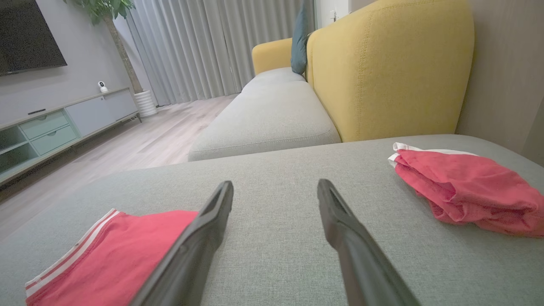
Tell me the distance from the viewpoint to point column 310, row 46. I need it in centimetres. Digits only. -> 158.7
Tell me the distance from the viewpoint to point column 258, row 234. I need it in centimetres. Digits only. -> 29.5
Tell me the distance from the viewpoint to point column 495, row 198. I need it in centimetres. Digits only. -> 21.6
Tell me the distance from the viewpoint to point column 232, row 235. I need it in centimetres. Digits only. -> 30.2
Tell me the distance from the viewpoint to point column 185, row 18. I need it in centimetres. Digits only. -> 325.8
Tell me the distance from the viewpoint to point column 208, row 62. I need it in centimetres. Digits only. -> 357.9
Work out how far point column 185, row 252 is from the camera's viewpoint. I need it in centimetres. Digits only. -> 6.8
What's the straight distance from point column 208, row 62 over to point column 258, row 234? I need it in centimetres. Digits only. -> 396.6
